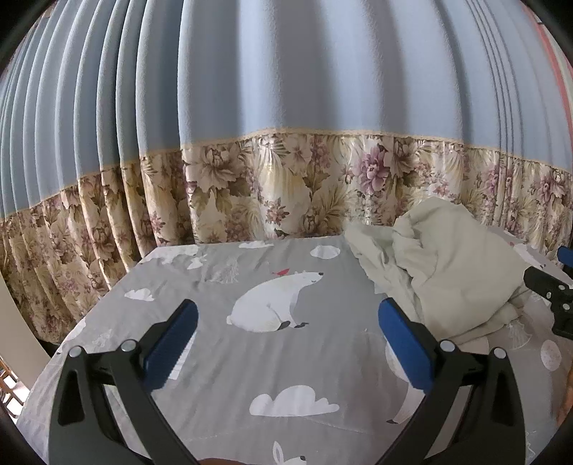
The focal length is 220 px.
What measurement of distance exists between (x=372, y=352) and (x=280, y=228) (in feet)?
1.17

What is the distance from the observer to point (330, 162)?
21.86 inches

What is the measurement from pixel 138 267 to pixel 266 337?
367mm

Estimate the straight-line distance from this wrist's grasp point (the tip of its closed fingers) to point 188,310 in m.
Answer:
0.06

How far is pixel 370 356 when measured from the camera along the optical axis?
0.20 m

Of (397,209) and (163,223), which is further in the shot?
(397,209)

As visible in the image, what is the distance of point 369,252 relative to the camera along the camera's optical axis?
30.9 centimetres

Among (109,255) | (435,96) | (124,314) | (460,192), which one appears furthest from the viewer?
(109,255)

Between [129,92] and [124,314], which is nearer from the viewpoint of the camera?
[124,314]

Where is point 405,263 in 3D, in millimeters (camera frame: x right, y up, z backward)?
(152, -36, -252)

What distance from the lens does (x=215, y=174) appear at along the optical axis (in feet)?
1.70

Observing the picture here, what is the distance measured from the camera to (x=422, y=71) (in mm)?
404

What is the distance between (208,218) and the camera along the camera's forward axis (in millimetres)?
528

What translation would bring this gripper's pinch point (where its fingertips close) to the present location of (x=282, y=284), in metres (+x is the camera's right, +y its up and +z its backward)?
(-0.008, -0.042, -0.209)

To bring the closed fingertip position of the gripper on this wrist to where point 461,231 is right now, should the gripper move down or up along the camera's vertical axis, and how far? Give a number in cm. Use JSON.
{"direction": "up", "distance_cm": 4.1}

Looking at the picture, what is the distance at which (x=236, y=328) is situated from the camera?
25.5 cm

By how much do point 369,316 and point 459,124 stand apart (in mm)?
578

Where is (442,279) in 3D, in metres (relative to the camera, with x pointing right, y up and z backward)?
(0.179, -0.051, -0.205)

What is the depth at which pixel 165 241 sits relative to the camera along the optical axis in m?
0.53

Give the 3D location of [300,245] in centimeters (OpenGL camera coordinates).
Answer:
(2.7, -2.2, -46.0)

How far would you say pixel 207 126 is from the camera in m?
0.46

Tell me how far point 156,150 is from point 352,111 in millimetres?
500

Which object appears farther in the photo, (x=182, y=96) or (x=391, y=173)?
(x=391, y=173)

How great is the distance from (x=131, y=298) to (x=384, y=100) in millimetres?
702

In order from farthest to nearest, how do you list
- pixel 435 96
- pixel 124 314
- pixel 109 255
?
pixel 109 255
pixel 435 96
pixel 124 314

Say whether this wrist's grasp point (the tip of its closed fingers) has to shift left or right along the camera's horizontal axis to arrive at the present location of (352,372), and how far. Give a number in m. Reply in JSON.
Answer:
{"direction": "right", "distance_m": 0.066}

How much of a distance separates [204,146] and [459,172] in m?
0.69
